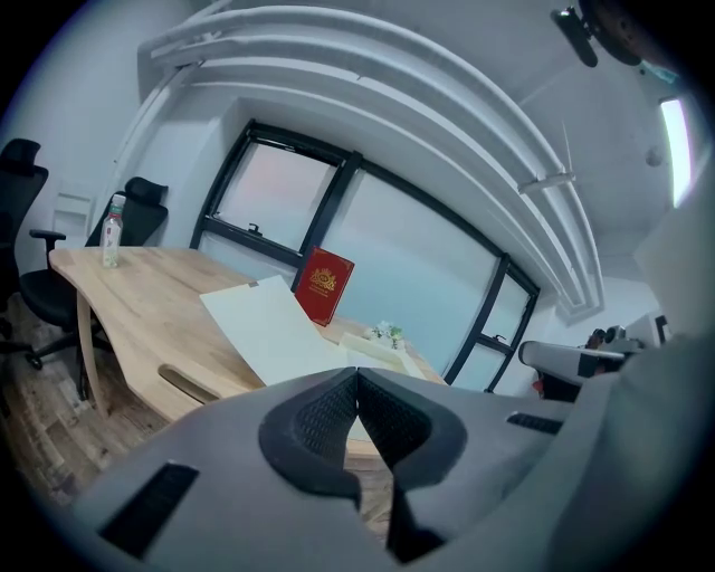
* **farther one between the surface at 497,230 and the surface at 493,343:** the surface at 493,343
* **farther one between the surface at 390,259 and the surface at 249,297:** the surface at 390,259
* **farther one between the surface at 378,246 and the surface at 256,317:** the surface at 378,246
